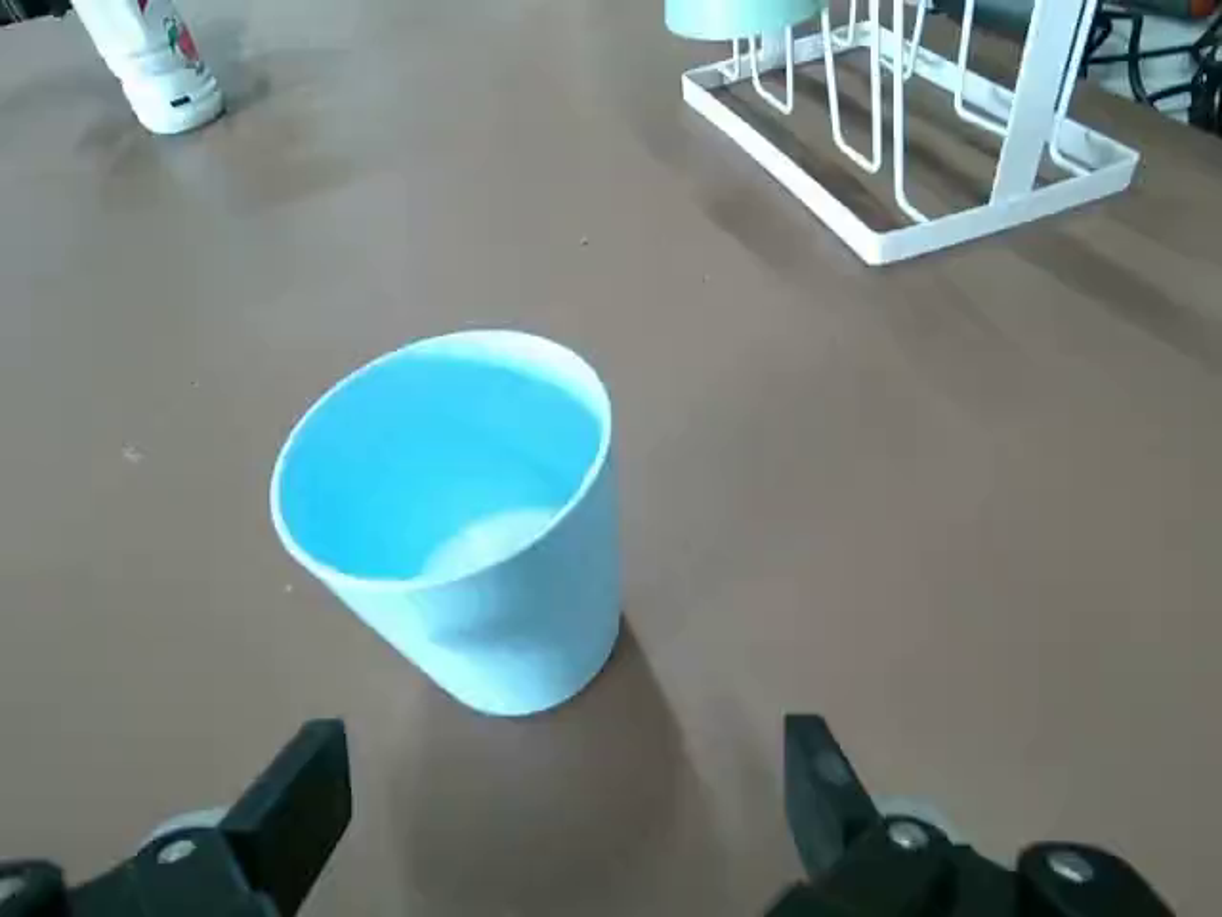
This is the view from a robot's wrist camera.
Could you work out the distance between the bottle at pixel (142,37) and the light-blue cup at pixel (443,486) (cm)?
52.8
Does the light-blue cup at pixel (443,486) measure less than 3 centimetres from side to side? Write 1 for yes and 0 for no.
0
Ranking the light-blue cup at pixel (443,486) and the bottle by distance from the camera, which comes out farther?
bottle
